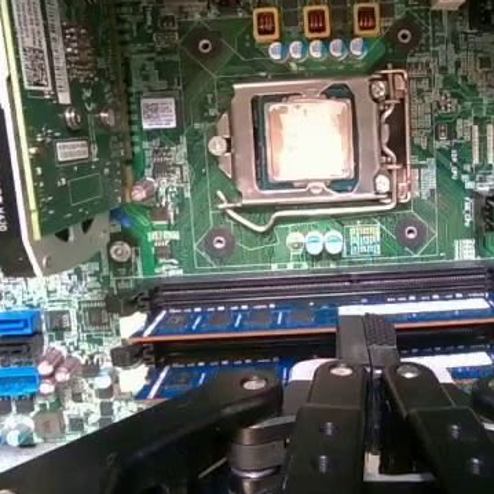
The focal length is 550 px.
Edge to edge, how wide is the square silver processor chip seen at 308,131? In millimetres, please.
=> Around 33 millimetres, I'd say.
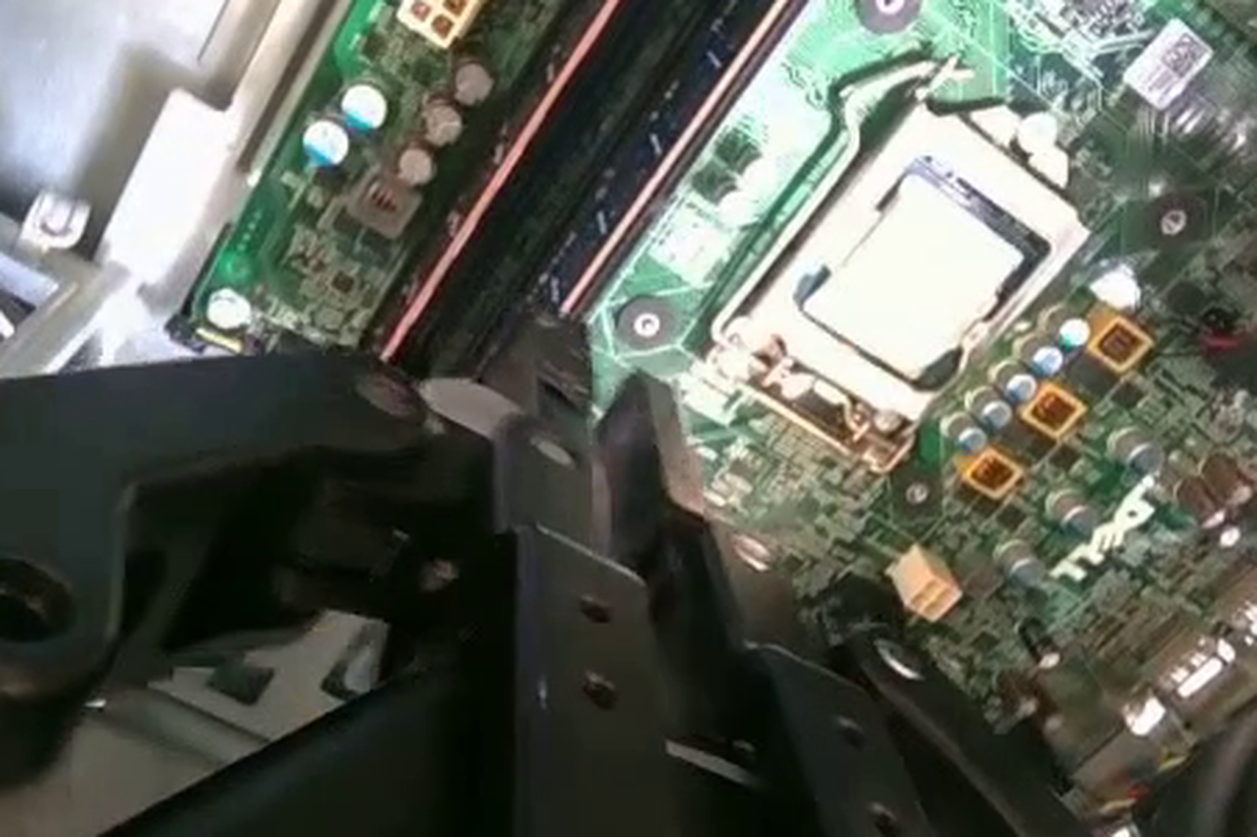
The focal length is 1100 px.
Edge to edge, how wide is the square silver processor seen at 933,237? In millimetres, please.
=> Around 66 millimetres, I'd say.
